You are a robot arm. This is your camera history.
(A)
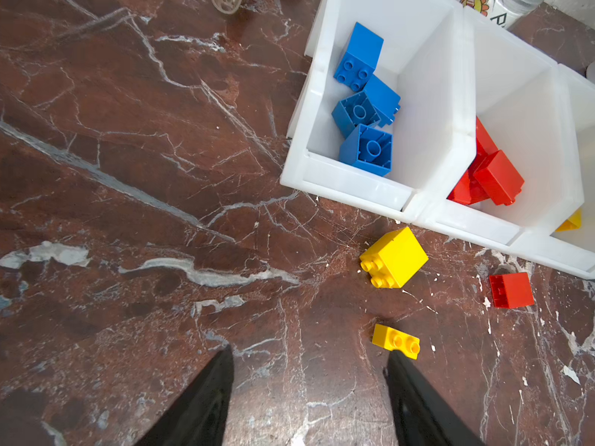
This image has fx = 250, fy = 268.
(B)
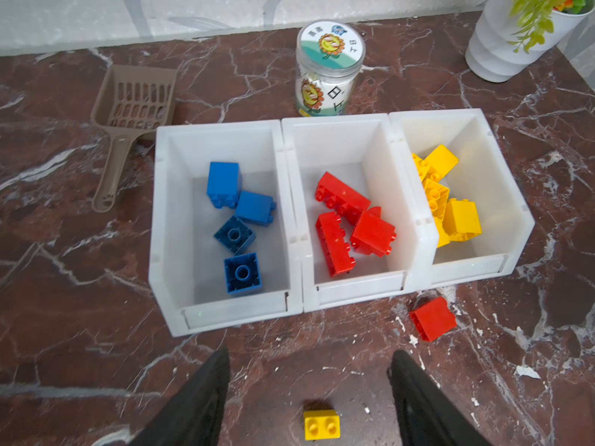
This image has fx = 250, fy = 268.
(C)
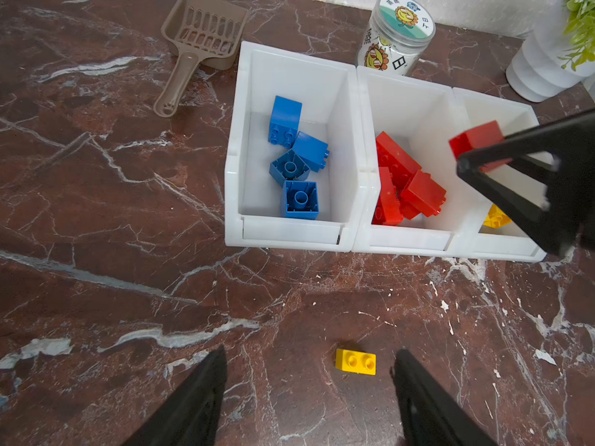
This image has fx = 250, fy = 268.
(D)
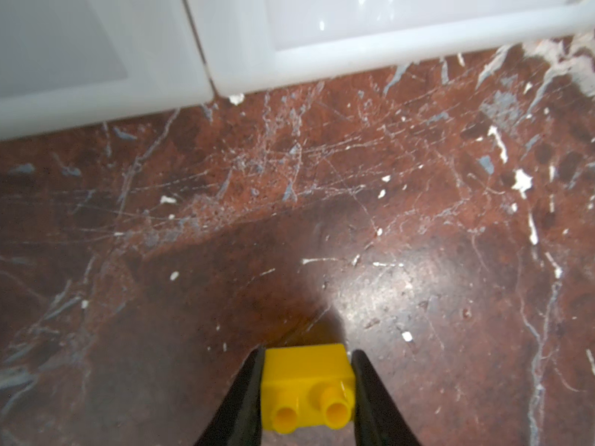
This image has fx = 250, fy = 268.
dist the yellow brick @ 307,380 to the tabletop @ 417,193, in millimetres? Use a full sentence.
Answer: The real-world distance between the yellow brick @ 307,380 and the tabletop @ 417,193 is approximately 79 millimetres.
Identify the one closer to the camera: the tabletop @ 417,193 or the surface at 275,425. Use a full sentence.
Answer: Comparing the tabletop @ 417,193 with the surface at 275,425, the nearer to the camera is the surface at 275,425.
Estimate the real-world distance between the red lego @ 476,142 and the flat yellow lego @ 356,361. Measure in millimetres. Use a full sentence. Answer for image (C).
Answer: A string stretched from the red lego @ 476,142 to the flat yellow lego @ 356,361 would measure 191 millimetres.
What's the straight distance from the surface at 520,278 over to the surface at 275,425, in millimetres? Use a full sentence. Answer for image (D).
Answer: In the real scene, the surface at 520,278 and the surface at 275,425 are separated by 121 millimetres, point to point.
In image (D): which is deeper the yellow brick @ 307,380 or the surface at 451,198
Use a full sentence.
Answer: Between the yellow brick @ 307,380 and the surface at 451,198, the more distant from the lens is the surface at 451,198.
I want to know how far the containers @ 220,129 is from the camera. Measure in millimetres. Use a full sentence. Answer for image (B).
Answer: Relative to the camera, the containers @ 220,129 sit at a depth of 255 millimetres.
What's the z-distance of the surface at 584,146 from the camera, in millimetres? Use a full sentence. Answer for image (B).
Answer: From the lens, the surface at 584,146 is about 390 millimetres away.
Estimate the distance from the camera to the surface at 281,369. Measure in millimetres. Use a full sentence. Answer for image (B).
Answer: The z-distance from the camera to the surface at 281,369 is 257 millimetres.
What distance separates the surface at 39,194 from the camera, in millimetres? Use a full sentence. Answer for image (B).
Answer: The range from the camera to the surface at 39,194 is 303 millimetres.
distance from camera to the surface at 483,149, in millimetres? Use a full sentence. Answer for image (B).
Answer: The depth of the surface at 483,149 is 281 millimetres.
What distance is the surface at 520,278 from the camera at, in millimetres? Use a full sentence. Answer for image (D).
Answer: The depth of the surface at 520,278 is 112 millimetres.
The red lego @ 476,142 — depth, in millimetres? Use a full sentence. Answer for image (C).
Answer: The z-distance from the camera to the red lego @ 476,142 is 172 millimetres.
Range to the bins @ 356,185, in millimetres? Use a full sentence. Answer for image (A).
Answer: The camera's distance to the bins @ 356,185 comes out to 195 millimetres.
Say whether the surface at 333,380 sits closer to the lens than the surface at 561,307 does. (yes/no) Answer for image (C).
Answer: Yes
